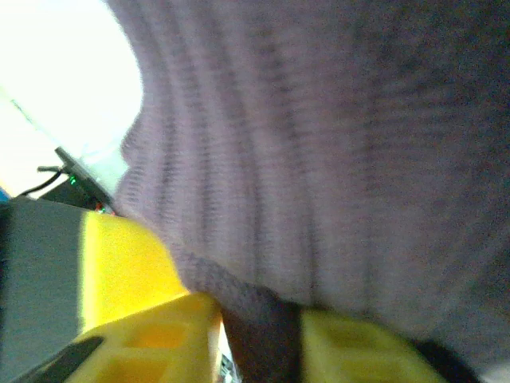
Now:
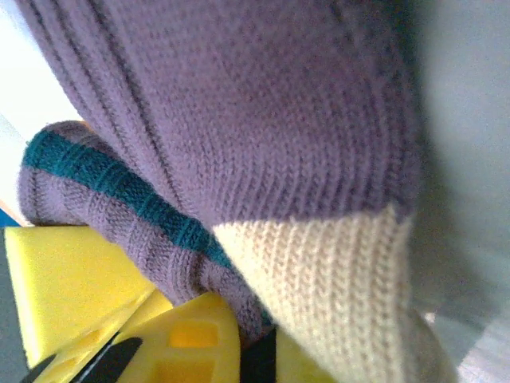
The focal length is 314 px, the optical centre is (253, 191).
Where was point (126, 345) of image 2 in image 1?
on the gripper
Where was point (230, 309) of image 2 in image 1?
on the gripper
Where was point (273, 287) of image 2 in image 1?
moved
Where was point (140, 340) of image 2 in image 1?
on the gripper
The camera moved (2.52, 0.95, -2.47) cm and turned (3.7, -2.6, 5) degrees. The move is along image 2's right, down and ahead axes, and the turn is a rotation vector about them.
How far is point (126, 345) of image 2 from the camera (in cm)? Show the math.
Same point in image 1: it moves with the camera, so can't triangulate
Estimated depth ≈ 6.1 cm
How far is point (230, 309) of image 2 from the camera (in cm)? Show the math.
Same point in image 1: it moves with the camera, so can't triangulate
Estimated depth ≈ 7.7 cm
